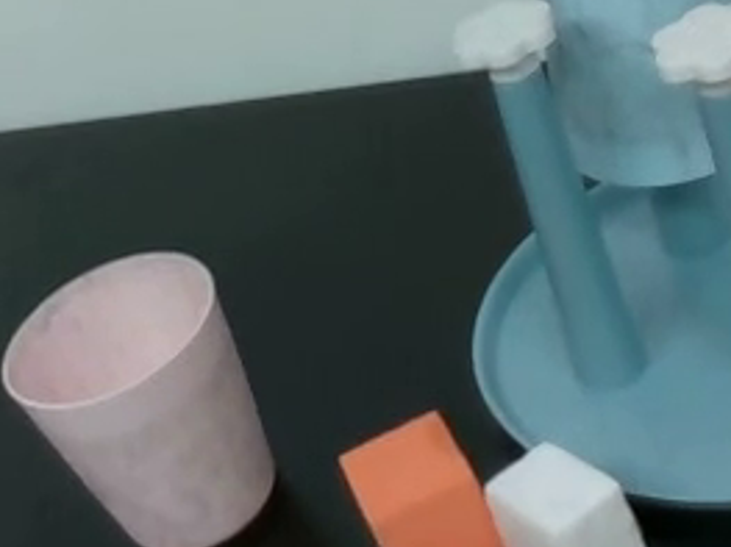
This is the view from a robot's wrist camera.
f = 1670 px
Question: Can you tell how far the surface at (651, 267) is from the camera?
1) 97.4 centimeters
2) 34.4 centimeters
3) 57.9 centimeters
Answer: 3)

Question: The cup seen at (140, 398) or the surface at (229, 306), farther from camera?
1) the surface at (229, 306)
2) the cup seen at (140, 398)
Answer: 1)

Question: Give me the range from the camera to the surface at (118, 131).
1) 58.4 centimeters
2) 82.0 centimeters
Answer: 2)

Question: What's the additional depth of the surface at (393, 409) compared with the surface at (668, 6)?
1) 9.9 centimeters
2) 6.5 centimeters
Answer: 1)

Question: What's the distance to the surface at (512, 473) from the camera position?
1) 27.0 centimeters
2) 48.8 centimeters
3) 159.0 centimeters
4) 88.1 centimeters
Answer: 2)

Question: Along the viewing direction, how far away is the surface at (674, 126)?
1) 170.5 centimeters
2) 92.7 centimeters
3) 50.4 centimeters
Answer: 3)

